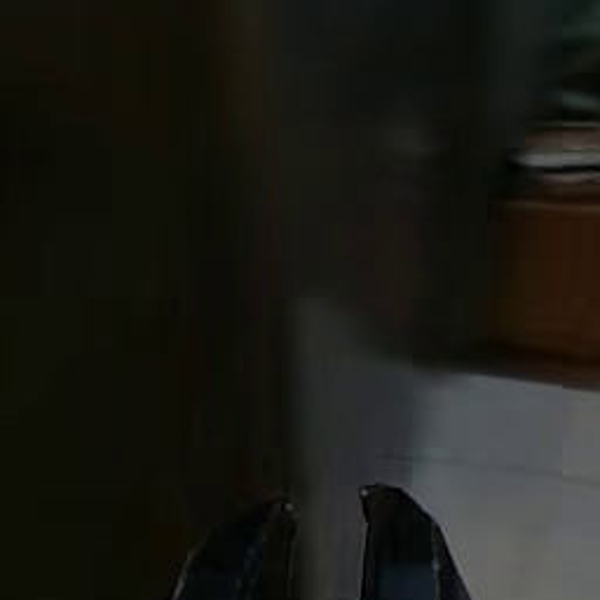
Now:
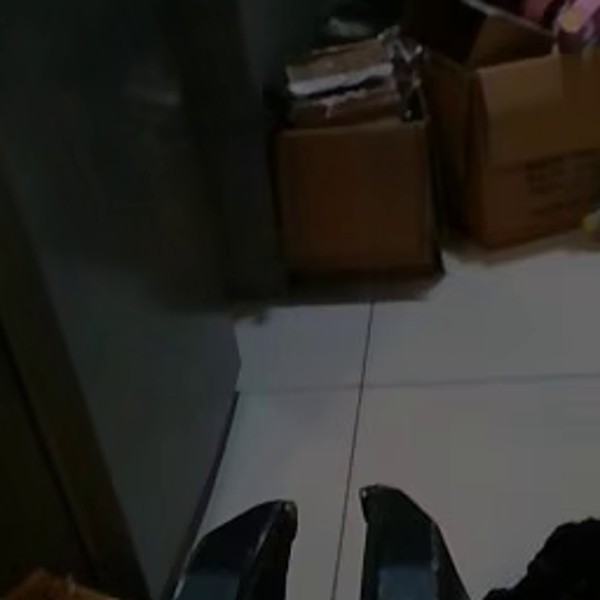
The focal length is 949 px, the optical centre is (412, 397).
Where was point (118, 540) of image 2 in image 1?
[293, 598]
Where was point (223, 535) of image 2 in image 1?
on the gripper
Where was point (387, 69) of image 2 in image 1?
out of view
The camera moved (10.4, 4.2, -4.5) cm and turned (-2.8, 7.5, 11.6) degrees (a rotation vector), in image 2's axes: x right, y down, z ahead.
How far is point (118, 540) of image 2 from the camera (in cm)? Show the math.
In image 1: (293, 598)
Lens distortion: small
Corrected for the turn = (293, 598) rotated by (2.8, -7.5, -11.6) degrees = (206, 587)
Disparity in x = 206 - 118 = 88 px
Pixels from centre = 206 - 412 = -206 px
Depth = (focal length * move right - pixels from centre * move ahead) / disparity = (949 * 10.4 - (-206) * (-4.5)) / 88 = (9869.6 - 927) / 88 = 8942.6 / 88 = 101.6 cm
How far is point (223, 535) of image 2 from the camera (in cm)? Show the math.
In image 1: it moves with the camera, so can't triangulate
Depth by eye ~ 9.6 cm
